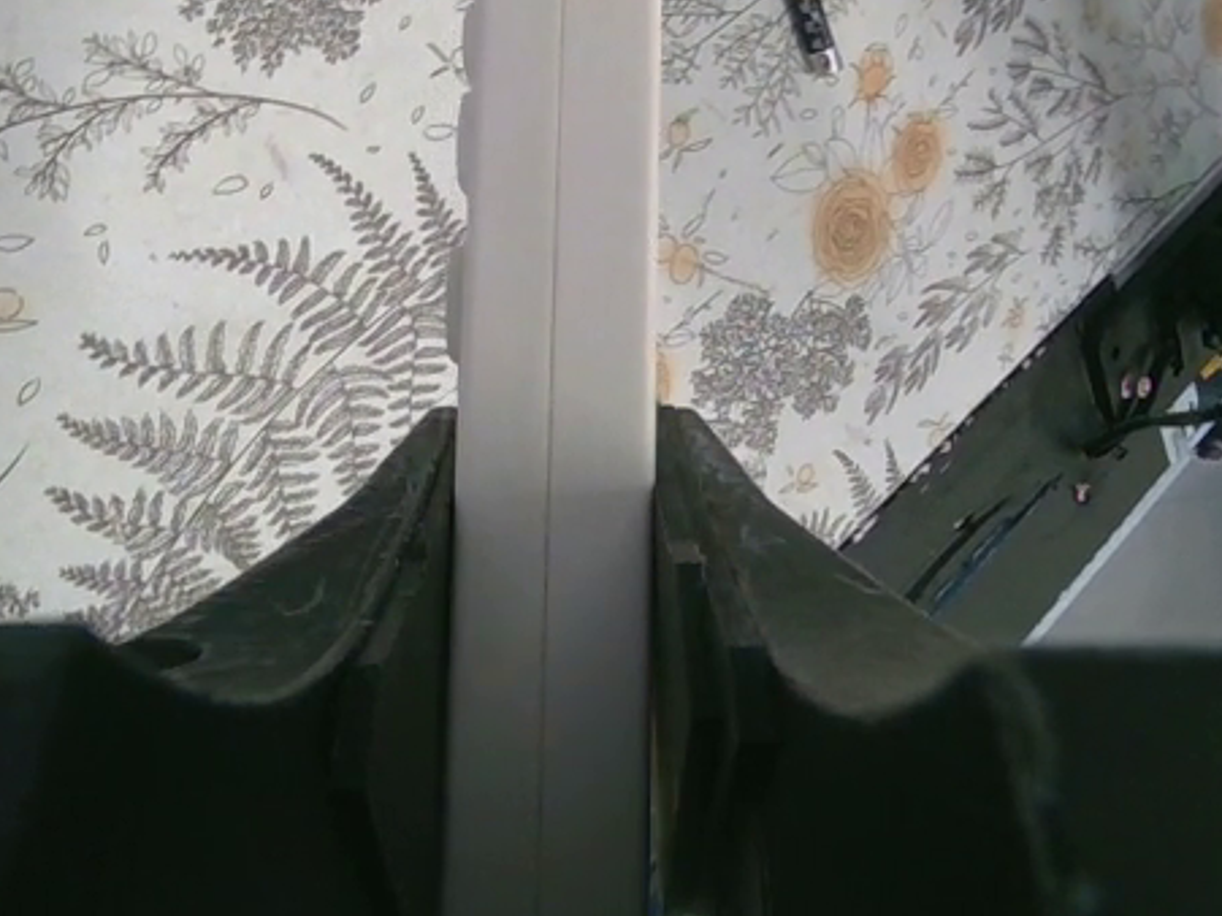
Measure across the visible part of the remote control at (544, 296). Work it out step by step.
Actual size ~ 1.9 cm
Opposite edges: (458, 296), (653, 298)
Size in pixels = sqrt((653 - 458)**2 + (298 - 296)**2) = 195 px
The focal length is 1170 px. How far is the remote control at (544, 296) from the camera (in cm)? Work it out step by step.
Depth = focal length * actual size / size in pixels = 1170 * 1.9 / 195 = 11.4 cm
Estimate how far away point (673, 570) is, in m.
0.098
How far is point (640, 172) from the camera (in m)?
0.116
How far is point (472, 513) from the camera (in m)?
0.108
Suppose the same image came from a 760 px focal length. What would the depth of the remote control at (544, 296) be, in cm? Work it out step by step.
Depth = focal length * actual size / size in pixels = 760 * 1.9 / 195 = 7.4 cm
